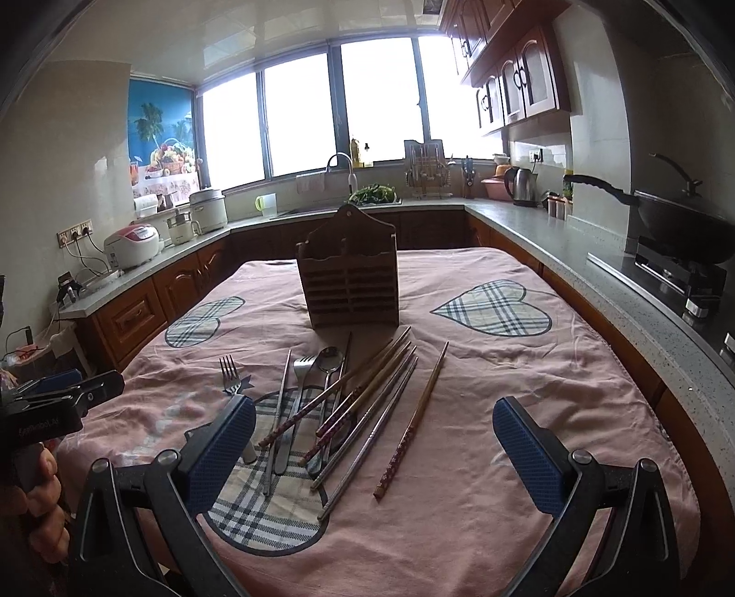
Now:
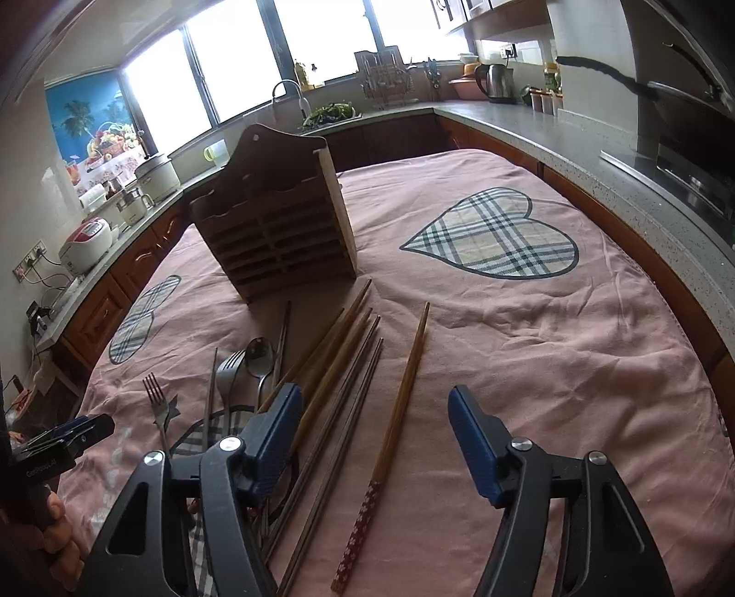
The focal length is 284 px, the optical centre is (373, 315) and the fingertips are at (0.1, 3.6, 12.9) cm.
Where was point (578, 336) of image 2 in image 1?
[540, 367]
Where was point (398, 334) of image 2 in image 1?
[427, 357]
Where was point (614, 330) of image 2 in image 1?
[566, 366]
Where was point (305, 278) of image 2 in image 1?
[363, 319]
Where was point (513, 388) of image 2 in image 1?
[495, 386]
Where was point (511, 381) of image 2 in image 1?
[494, 383]
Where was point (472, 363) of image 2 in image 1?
[472, 373]
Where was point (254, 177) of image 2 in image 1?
[348, 240]
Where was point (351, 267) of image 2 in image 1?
[397, 318]
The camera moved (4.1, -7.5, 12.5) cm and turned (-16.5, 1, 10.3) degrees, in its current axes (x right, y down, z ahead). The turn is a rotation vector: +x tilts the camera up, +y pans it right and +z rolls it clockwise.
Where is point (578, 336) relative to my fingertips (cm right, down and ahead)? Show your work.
Match in image 1: (540, 367)
Lens distortion: large, but it has little effect on this depth
Without the rotation = (540, 367) rotated by (16.5, -1, -10.3) degrees = (533, 255)
Disparity in y = 255 − 336 = -81 px
Pixels from centre = 255 − 315 = -60 px
Depth = (focal length × move down − pixels from centre × move ahead) ÷ disparity = (284 × (-7.5) − (-60) × 12.5) ÷ (-81) = (-2130 − (-750)) ÷ (-81) = -1380 ÷ (-81) = 17.0 cm
Right of the camera ≈ 15.2 cm
Down from the camera ≈ 1.6 cm
From the fingertips = (right, down, depth) − fingertips = (15.2, 1.6, 17.0) − (0.1, 3.6, 12.9) = (15.1, -2.0, 4.1) cm
Between the fingers? no
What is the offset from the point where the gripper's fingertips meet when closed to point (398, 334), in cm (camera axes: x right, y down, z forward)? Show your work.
Match in image 1: (427, 357)
Lens distortion: small
Without the rotation = (427, 357) rotated by (16.5, -1, -10.3) degrees = (421, 265)
Disparity in y = 265 − 334 = -69 px
Pixels from centre = 265 − 315 = -50 px
Depth = (focal length × move down − pixels from centre × move ahead) ÷ disparity = (284 × (-7.5) − (-50) × 12.5) ÷ (-69) = (-2130 − (-625)) ÷ (-69) = -1505 ÷ (-69) = 21.8 cm
Right of the camera = (x − centre x) × depth ÷ focal length = (398 − 373) × 21.8 ÷ 284 = 1.9 cm
Down from the camera = (y − centre y) × depth ÷ focal length = (334 − 315) × 21.8 ÷ 284 = 1.5 cm
From the fingertips = (right, down, depth) − fingertips = (1.9, 1.5, 21.8) − (0.1, 3.6, 12.9) = (1.8, -2.1, 8.9) cm
Between the fingers? no
